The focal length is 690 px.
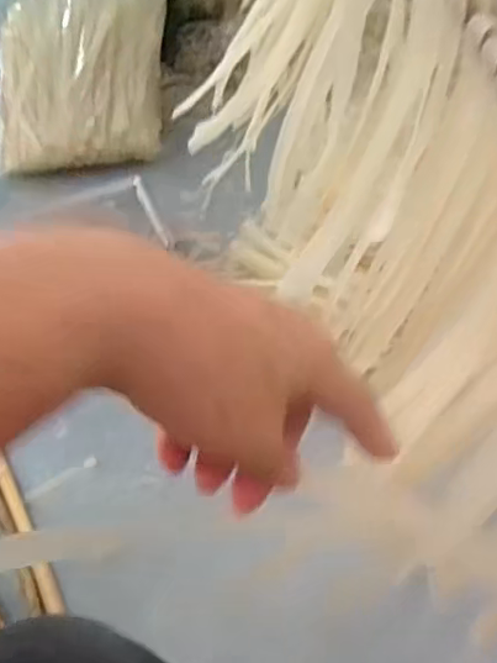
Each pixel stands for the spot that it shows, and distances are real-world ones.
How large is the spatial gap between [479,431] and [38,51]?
131.0 centimetres

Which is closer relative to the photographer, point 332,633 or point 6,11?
point 332,633

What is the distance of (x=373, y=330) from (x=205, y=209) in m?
0.89

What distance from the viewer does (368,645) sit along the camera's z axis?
2.457 ft

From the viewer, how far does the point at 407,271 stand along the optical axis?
1.667ft

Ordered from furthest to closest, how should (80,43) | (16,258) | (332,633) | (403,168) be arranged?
(80,43) → (332,633) → (403,168) → (16,258)

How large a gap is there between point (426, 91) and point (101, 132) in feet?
3.66

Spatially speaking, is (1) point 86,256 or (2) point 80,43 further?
(2) point 80,43

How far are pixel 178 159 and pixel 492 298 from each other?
3.742 feet

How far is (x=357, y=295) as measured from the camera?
0.56m

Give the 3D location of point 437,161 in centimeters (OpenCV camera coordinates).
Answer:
(12.6, -11.2, 47.1)

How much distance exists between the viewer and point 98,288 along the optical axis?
0.19 m

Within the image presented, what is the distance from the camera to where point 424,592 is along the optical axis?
2.498 feet

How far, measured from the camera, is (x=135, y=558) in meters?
0.82

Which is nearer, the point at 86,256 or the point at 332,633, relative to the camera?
the point at 86,256

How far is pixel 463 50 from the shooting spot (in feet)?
1.40

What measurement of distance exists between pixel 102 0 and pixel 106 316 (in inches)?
56.87

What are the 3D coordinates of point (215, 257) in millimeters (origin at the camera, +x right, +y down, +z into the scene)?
(-60, -132, 1281)

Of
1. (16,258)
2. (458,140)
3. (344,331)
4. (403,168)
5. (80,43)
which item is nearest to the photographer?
(16,258)

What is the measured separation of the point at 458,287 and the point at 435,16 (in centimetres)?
16.4

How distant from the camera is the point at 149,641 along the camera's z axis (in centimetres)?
78.6

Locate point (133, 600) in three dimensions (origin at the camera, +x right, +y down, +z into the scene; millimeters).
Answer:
(-140, 327, 805)

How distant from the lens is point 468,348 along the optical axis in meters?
0.46
